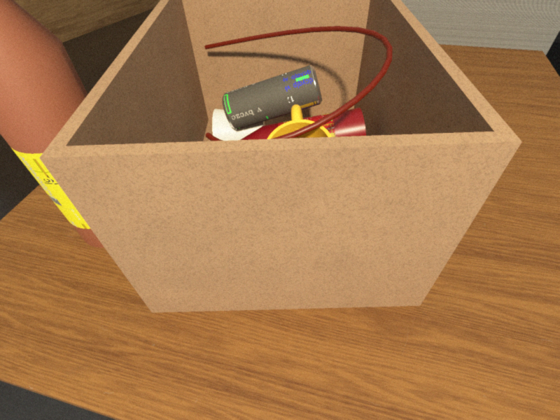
- Quick one: depth of point [171, 194]?
A: 40 centimetres B: 23 centimetres
- B
- Tell me which of point [40, 341] and the can seen at [271, 97] sits nearer to the lens.
A: point [40, 341] B: the can seen at [271, 97]
- A
- Estimate how far from the lens point [15, 263] is.
A: 64 centimetres B: 42 centimetres
- B
- From where this photo was taken, how far away is point [311, 166]?
A: 21 centimetres B: 12 centimetres C: 39 centimetres D: 6 centimetres
- A
- What is the distance between the camera and point [233, 84]?
A: 103 centimetres B: 58 centimetres
- B
- Checking: how far is point [38, 53] from my camera right now?
A: 19 centimetres B: 27 centimetres
- B
